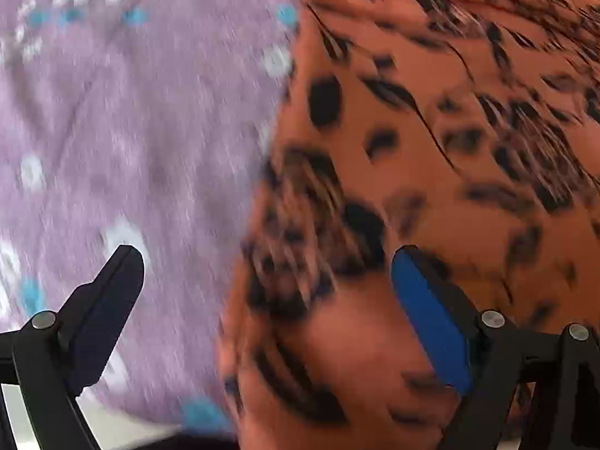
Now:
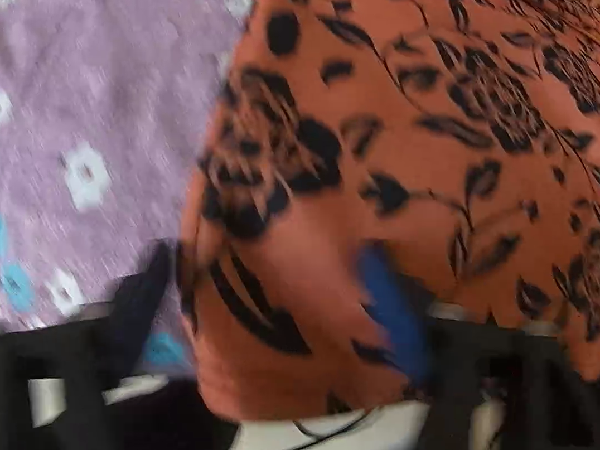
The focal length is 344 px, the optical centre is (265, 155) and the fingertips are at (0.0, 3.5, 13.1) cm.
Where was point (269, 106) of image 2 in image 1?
[313, 189]
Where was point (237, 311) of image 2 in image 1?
[281, 392]
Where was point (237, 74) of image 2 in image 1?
[279, 153]
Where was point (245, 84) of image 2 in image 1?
[288, 164]
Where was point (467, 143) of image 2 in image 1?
[510, 210]
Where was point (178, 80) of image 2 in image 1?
[217, 153]
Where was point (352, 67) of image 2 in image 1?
[396, 136]
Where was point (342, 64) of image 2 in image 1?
[385, 133]
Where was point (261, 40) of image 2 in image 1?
[303, 111]
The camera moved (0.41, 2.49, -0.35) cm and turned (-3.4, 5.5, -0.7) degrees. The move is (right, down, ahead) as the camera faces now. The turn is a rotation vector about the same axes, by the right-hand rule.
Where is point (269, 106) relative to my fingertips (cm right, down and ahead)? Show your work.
Same point in image 1: (313, 189)
Lens distortion: small
Corrected for the turn = (313, 189) rotated by (3.4, -5.5, 0.7) degrees = (279, 169)
Shift in y = 169 - 106 = 63 px
Pixels from centre = 169 - 155 = 14 px
Depth = (focal length * move down - pixels from centre * move ahead) / shift = (344 * 2.49 - 14 * (-0.35)) / 63 = (856.56 - (-4.9)) / 63 = 861.46 / 63 = 13.7 cm
Right of the camera = (x - centre x) * depth / focal length = (269 - 265) * 13.7 / 344 = 0.2 cm
Down from the camera = (y - centre y) * depth / focal length = (106 - 155) * 13.7 / 344 = -2.0 cm
Offset = (right, down, depth) - fingertips = (0.2, -2.0, 13.7) - (0.0, 3.5, 13.1) = (0.2, -5.5, 0.6) cm
Between the fingers? no
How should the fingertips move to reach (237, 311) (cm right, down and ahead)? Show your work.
Same point in image 1: (281, 392)
Lens distortion: too large to triangulate
Depth by eye ≈ 11.2 cm
Right of the camera ≈ -1.0 cm
Down from the camera ≈ 5.5 cm
Offset = (right, down, depth) - fingertips = (-1.0, 5.5, 11.2) - (0.0, 3.5, 13.1) = (-1.0, 2.0, -1.9) cm
Between the fingers? maybe
